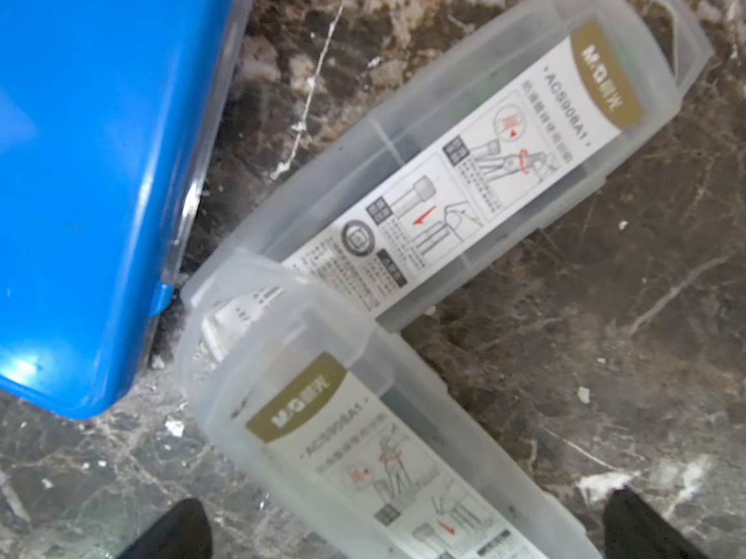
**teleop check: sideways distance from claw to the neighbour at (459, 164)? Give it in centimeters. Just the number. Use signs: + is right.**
1.2

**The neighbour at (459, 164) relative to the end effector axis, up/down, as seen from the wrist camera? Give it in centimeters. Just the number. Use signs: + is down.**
-6.2

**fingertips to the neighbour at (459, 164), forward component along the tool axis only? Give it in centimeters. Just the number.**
4.0

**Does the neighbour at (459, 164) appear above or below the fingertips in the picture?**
above

